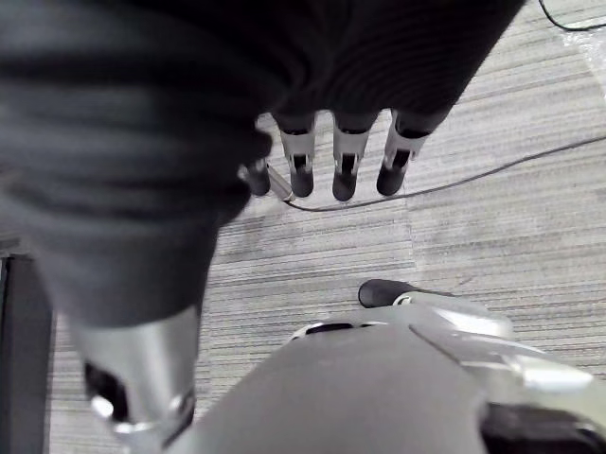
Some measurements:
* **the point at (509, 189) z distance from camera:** 56 cm.
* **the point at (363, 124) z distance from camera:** 12 cm.
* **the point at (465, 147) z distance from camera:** 59 cm.
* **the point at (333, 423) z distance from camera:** 8 cm.
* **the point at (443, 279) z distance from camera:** 56 cm.
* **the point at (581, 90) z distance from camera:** 55 cm.
